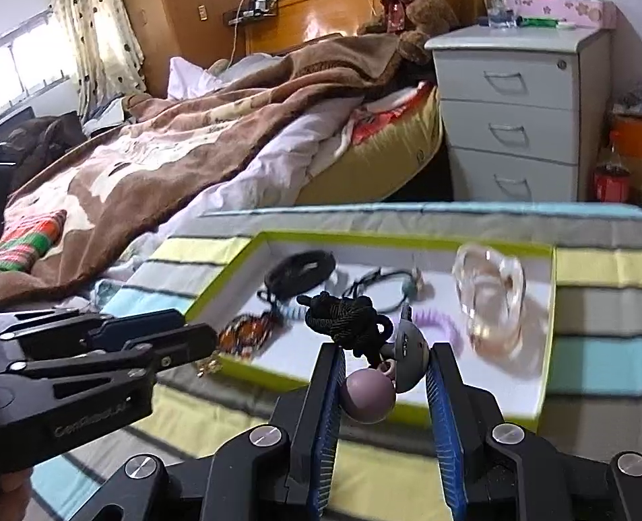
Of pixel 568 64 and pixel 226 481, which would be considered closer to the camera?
pixel 226 481

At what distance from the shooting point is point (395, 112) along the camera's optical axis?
1036 mm

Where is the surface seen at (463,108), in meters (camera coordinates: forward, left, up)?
(0.986, -0.364, 0.399)

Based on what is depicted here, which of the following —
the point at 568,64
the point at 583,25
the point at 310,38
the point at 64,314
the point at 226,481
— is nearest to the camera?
the point at 226,481

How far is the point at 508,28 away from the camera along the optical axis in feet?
3.03

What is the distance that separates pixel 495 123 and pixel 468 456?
1.04 m

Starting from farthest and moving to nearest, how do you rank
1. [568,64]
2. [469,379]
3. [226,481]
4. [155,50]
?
[155,50]
[568,64]
[469,379]
[226,481]

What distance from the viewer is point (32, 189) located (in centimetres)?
157.9

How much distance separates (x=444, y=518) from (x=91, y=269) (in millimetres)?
680

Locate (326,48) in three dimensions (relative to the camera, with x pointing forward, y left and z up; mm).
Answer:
(1151, 1, 646)

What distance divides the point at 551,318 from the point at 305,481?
0.700 ft

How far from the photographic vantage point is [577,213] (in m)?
0.35

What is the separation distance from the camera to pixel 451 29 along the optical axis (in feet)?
3.53

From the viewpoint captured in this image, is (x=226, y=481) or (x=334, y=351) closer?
(x=226, y=481)

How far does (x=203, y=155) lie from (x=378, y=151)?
17.69 inches

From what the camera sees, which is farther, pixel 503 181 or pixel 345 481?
pixel 503 181

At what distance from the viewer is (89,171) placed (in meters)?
1.18

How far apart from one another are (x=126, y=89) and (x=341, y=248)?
9.077ft

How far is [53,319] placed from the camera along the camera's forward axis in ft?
0.65

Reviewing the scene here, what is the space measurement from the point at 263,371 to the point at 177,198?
61.0cm

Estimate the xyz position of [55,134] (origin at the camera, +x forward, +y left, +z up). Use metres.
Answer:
(2.093, 1.667, 0.743)

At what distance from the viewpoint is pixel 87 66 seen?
222.2cm

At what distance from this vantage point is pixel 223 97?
1398 mm
